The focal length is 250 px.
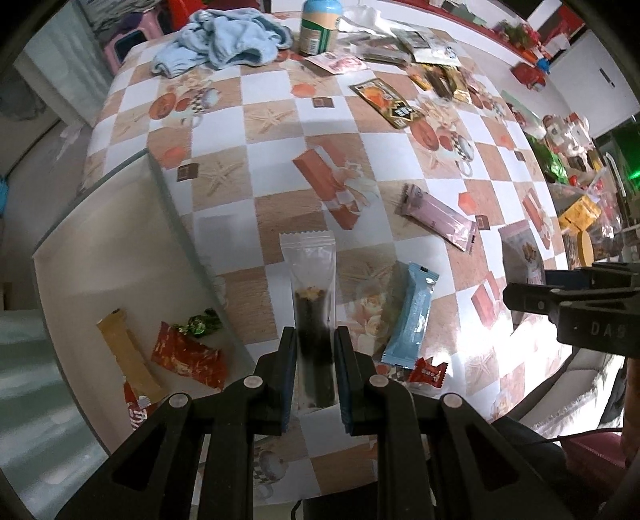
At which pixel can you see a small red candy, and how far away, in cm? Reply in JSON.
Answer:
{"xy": [430, 372], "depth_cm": 21.2}

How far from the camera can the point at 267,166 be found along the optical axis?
231 mm

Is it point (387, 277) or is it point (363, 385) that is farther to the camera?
point (387, 277)

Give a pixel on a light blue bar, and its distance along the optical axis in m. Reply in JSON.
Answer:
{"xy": [412, 316], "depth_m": 0.216}

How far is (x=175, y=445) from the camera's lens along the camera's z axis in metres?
0.047

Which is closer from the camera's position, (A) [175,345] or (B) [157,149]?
(A) [175,345]

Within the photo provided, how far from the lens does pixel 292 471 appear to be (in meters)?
0.194

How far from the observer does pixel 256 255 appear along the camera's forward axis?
0.718 feet

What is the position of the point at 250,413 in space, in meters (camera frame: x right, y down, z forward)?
(-0.021, 0.045, 0.068)

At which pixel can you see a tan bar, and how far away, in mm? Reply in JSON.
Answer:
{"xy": [128, 352], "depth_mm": 170}

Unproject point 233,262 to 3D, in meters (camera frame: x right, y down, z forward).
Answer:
(-0.074, -0.009, 0.215)

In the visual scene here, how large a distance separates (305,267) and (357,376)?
5.5 centimetres

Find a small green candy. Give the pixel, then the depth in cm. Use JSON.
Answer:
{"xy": [200, 322], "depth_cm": 18.9}

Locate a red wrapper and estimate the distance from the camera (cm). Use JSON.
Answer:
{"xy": [188, 356], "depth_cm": 17.5}

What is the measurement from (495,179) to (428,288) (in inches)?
8.73

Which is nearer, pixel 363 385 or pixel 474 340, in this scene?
pixel 363 385

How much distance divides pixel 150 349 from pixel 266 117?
0.274 metres

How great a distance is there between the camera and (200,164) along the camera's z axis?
223mm

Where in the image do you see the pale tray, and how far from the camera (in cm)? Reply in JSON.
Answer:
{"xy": [120, 256], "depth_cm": 19.2}

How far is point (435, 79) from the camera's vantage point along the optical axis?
0.899 feet

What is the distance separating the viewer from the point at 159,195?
0.207 metres

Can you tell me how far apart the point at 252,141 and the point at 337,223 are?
0.129 metres

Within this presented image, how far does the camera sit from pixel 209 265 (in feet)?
0.697
